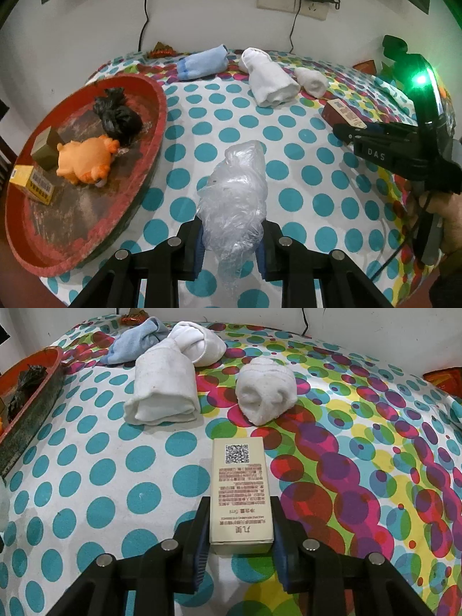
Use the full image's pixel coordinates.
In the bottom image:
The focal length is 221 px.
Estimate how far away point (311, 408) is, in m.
0.188
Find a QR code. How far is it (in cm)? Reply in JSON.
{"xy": [237, 454], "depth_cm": 11.9}
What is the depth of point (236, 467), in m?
0.114
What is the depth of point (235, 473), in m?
0.112
